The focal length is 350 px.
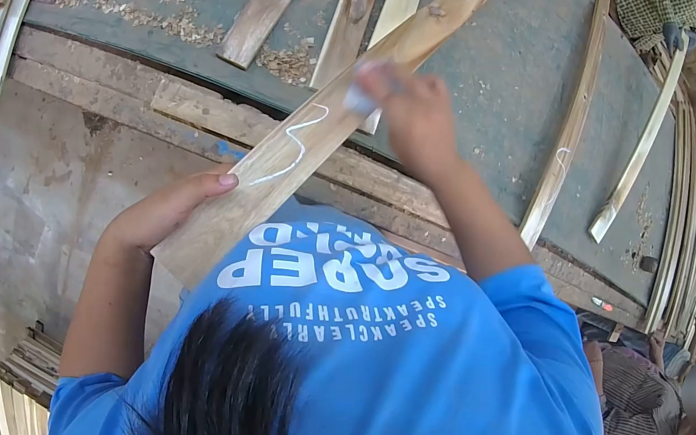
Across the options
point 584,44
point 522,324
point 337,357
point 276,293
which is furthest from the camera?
point 584,44

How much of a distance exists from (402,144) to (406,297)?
0.530 ft

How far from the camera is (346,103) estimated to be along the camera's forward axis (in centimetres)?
35.3

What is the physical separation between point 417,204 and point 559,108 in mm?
476

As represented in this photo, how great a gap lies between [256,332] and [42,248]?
145.2cm

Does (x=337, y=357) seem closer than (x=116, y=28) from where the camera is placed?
Yes

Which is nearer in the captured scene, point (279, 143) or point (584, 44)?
point (279, 143)

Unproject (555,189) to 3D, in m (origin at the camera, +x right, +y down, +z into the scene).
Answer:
(0.447, -0.054, 0.642)

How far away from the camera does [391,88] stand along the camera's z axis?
336 mm

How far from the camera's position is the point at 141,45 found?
42.4 centimetres

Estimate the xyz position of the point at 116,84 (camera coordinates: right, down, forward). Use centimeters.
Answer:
(-37.5, -21.5, 43.9)

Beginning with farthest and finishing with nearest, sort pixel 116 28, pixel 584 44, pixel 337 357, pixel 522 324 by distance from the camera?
pixel 584 44 > pixel 116 28 > pixel 522 324 > pixel 337 357

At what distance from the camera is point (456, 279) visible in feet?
0.92

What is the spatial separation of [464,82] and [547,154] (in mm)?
276

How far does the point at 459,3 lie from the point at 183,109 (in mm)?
471

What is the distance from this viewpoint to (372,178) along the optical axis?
56.0cm

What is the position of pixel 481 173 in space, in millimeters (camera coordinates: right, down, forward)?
(261, -83, 633)

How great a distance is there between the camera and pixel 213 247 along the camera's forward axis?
291 mm

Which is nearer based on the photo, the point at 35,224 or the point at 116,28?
the point at 116,28

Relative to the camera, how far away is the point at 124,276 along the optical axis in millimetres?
258

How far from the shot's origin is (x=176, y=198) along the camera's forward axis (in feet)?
0.84

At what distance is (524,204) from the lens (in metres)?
0.67

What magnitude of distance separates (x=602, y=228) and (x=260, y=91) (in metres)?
0.89
